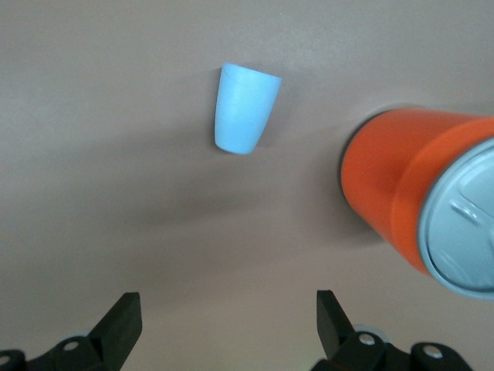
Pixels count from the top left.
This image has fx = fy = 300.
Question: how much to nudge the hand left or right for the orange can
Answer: right 0.172 meters

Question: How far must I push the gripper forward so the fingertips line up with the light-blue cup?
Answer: 0.215 meters

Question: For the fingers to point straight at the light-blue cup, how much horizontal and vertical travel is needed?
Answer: right 0.012 meters; up 0.150 meters

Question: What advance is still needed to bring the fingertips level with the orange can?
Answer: 0.128 meters

